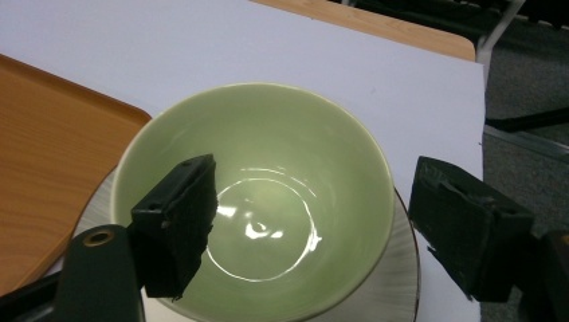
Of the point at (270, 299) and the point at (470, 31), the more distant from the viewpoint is the point at (470, 31).
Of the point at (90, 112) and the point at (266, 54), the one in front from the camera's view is the point at (90, 112).
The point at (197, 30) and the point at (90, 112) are 0.152 meters apart.
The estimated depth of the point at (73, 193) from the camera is 0.199 meters.
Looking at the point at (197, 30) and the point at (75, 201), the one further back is the point at (197, 30).
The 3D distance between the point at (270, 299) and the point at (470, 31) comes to 1.768 meters.
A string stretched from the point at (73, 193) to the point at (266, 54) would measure 0.214 meters.
